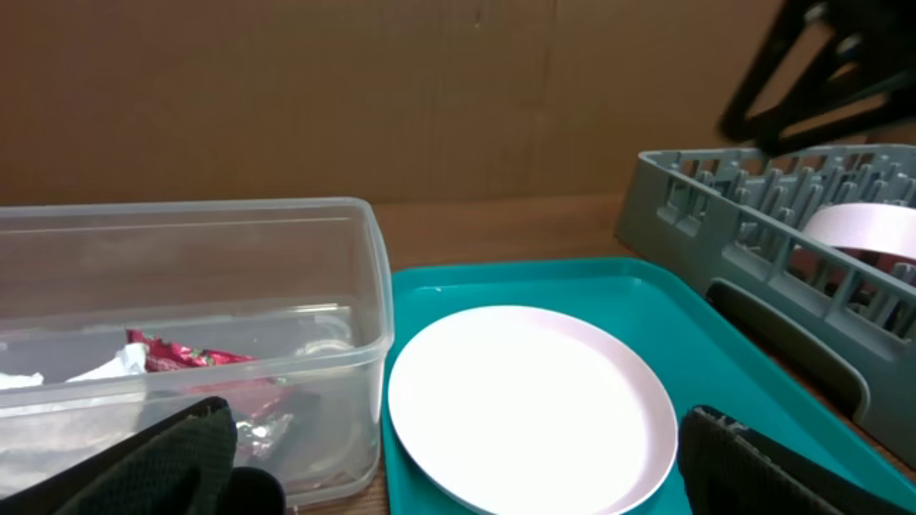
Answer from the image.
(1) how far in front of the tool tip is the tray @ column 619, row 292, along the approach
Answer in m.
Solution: About 0.328 meters.
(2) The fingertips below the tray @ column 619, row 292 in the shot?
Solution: Yes.
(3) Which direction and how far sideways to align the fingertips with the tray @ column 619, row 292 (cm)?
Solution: Maybe 15.8 centimeters right.
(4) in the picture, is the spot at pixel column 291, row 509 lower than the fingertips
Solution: Yes.
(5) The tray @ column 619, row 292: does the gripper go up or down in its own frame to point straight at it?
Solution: It's down.
